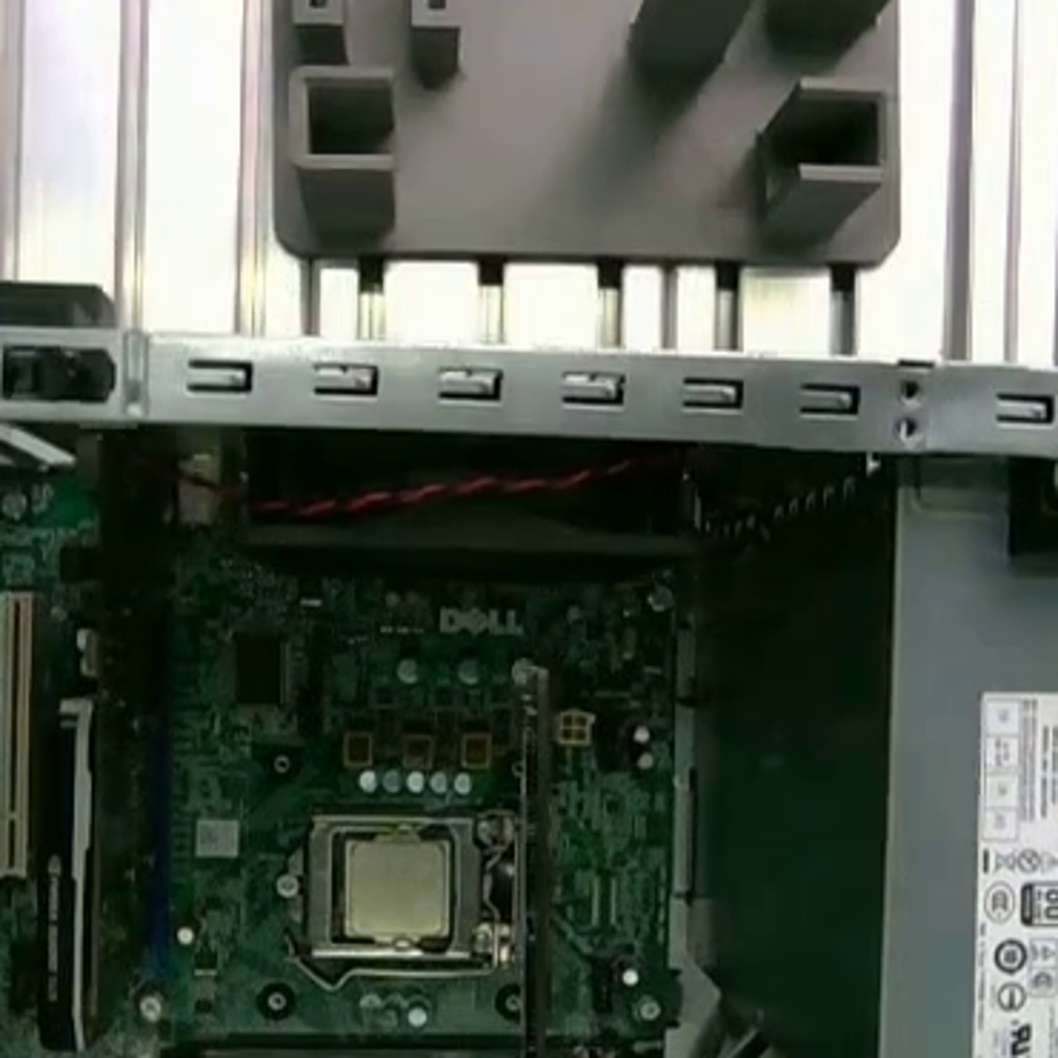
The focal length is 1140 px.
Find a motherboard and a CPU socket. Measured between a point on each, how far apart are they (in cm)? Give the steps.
Motherboard: at (213, 784), depth ≈ 35.7 cm
CPU socket: at (396, 879), depth ≈ 35.5 cm
Offset across the image ≈ 6.5 cm
Depth offset = 35.7 − 35.5 = 0.2 cm
Distance = √(offset across the image² + depth offset²) = √(6.5² + 0.2²) = 6.5 cm
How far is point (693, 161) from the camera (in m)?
0.371
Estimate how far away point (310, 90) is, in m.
0.328
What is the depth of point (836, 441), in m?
0.208
